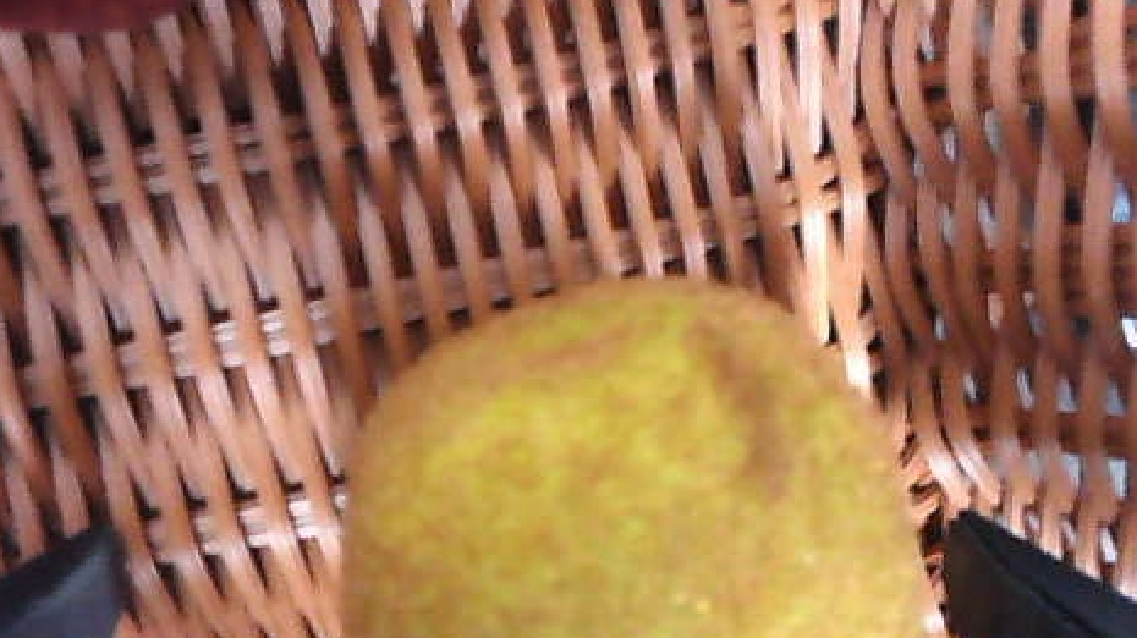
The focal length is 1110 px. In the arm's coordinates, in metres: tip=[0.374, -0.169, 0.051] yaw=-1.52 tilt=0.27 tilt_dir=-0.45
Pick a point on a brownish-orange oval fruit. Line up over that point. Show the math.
Brownish-orange oval fruit: at (636, 583)
Where the gripper would land: (548, 548)
Offset right in the image ≈ 0.003 m
Offset up in the image ≈ 0.009 m, after correcting for the viewing angle (in raw pixels, the point is below the landing spot)
Image right, in the arm's axes = (cos(yaw), sin(yaw)) = (cos(-1.52), sin(-1.52)) = (0.051, -0.999)
Image up, in the arm's axes = (-sin(yaw), cos(yaw)) = (0.999, 0.051)
Move = offset right * image right + offset up * image up = 0.003 * (0.051, -0.999) + 0.009 * (0.999, 0.051) = (0.009, -0.003) m
Goal = tip + move = (0.374, -0.169) + (0.009, -0.003) = (0.383, -0.172) m
Length of the move = sqrt(0.009^2 + (-0.003)^2) = 0.009 m
Already lined up (within 0.02 m)? 0.009 < 0.02, so yes
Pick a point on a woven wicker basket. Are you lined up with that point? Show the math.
Woven wicker basket: at (717, 89)
Where the gripper would land: (548, 548)
Offset right in the image ≈ 0.024 m
Offset up in the image ≈ 0.052 m
Image right, in the arm's axes = (cos(yaw), sin(yaw)) = (cos(-1.52), sin(-1.52)) = (0.051, -0.999)
Image up, in the arm's axes = (-sin(yaw), cos(yaw)) = (0.999, 0.051)
Move = offset right * image right + offset up * image up = 0.024 * (0.051, -0.999) + 0.052 * (0.999, 0.051) = (0.053, -0.021) m
Goal = tip + move = (0.374, -0.169) + (0.053, -0.021) = (0.427, -0.190) m
Length of the move = sqrt(0.053^2 + (-0.021)^2) = 0.057 m
Lined up (within 0.02 m)? 0.057 >= 0.02, so no
